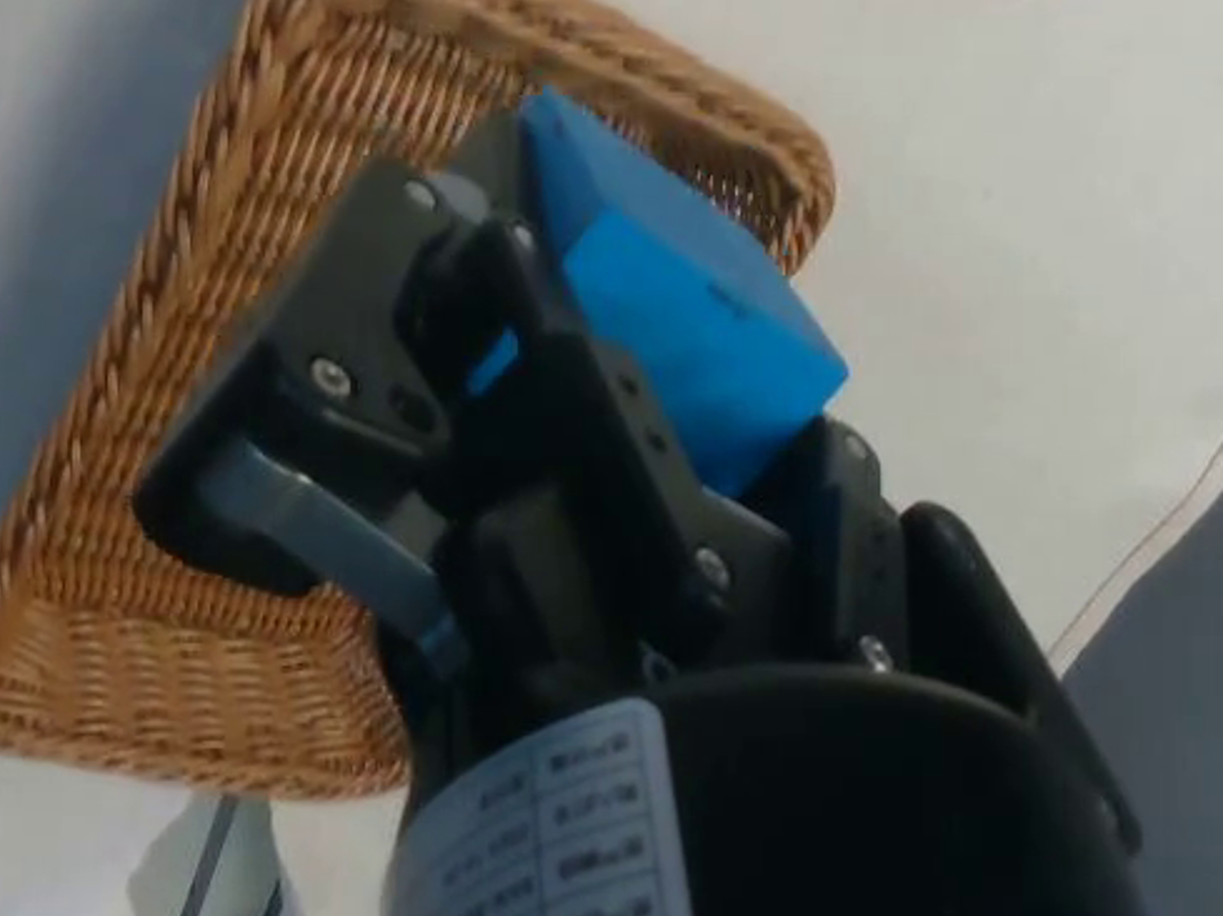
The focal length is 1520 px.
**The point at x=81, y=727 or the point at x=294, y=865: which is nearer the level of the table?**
The point at x=294, y=865.

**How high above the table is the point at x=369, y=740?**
1.9 inches.

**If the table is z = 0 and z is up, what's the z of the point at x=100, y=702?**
1.8 inches.

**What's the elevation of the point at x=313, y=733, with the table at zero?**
1.7 inches.

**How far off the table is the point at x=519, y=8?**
2.3 inches.

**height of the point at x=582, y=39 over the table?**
2.4 inches.

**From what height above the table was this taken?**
16.7 inches.

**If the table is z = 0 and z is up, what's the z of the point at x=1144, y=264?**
0.0 inches.

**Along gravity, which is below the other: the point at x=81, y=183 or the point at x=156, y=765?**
The point at x=81, y=183.

